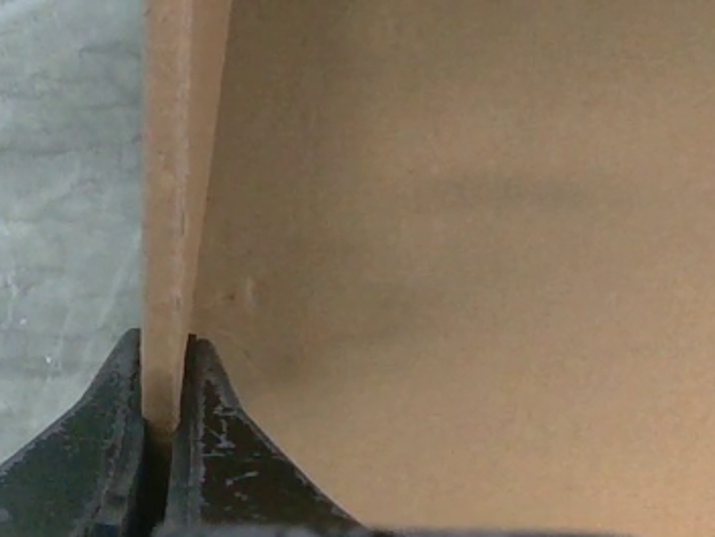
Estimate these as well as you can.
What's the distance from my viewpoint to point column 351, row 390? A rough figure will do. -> Approximately 181mm
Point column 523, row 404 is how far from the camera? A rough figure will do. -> Approximately 196mm
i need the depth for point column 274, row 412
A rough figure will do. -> Approximately 177mm
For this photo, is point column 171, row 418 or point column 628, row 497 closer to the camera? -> Point column 171, row 418
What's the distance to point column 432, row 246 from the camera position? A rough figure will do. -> Approximately 176mm
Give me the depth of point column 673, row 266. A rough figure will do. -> Approximately 195mm
